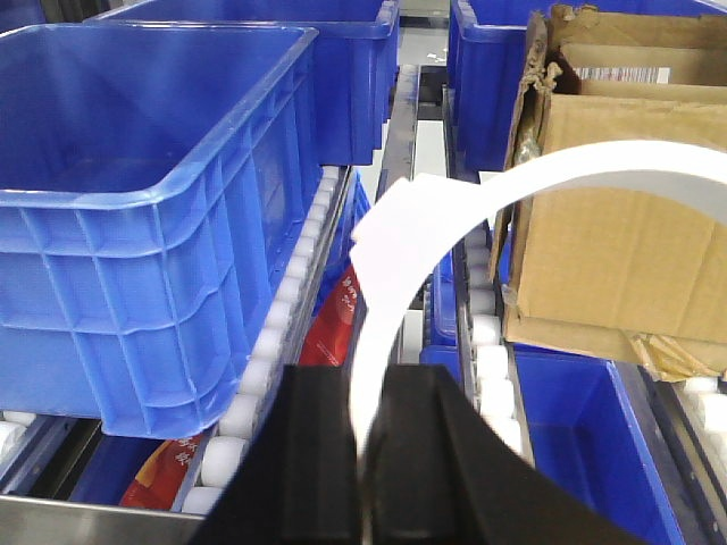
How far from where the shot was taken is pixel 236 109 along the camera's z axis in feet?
1.166

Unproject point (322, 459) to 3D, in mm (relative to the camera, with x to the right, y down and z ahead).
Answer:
(-8, 31, 84)

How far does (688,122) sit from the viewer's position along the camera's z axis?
32.4cm

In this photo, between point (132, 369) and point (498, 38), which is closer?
point (132, 369)

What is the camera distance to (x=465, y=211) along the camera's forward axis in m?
0.111

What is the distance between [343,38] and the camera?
62.4 cm

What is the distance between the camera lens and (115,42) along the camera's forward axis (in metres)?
0.615

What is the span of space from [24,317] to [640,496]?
82.0cm

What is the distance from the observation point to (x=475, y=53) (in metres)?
0.636

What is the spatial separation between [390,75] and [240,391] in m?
0.580

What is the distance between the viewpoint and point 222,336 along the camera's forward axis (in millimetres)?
349

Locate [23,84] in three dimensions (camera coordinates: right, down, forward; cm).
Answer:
(-36.4, -17.5, 58.9)

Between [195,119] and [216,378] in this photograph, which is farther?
[195,119]

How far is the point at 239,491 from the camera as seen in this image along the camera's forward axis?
0.077 m

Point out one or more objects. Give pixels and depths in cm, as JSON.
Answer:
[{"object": "open cardboard box", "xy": [612, 250], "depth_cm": 36.7}, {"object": "white rollers", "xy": [274, 342], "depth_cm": 43.5}, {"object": "large blue bin", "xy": [149, 170], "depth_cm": 67.0}]

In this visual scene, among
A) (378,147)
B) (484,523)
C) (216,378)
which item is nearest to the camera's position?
(484,523)

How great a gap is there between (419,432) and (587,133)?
287 millimetres

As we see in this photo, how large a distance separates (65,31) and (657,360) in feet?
2.139
